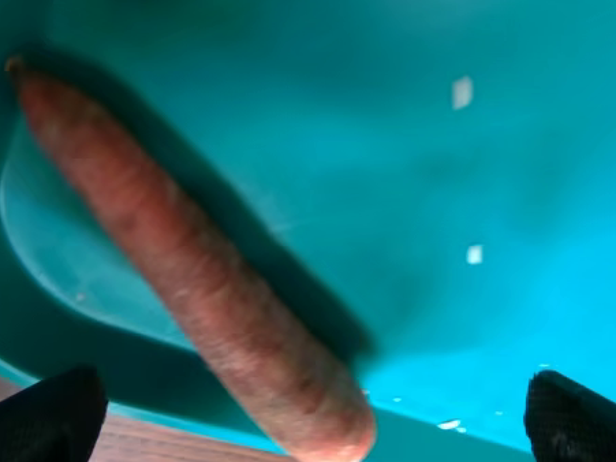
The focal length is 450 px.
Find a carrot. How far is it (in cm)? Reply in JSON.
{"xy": [292, 386], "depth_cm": 10.7}
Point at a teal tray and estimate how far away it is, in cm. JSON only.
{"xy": [365, 177], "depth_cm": 10.5}
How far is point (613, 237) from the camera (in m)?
0.125
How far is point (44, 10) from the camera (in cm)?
7.9
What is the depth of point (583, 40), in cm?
9.6
